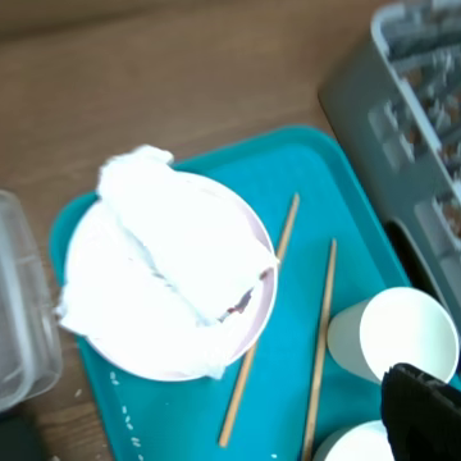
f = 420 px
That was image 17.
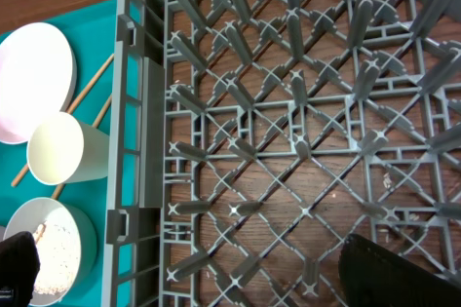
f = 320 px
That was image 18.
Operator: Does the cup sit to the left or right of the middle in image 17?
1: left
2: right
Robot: 2: right
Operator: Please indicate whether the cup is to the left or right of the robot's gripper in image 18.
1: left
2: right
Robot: 1: left
